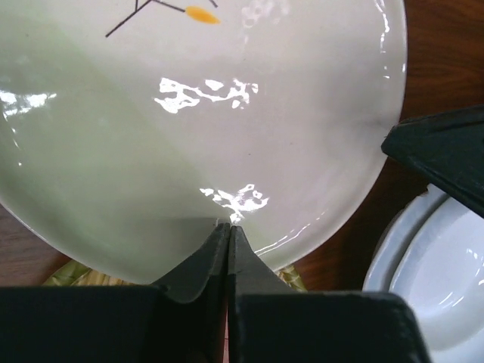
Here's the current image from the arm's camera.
### To tow the white plate near (405,224) toward the nearer side edge of the picture, do you pull it right?
yes

### Is the white plate near (405,224) closer to the left or right edge of the photo?
right

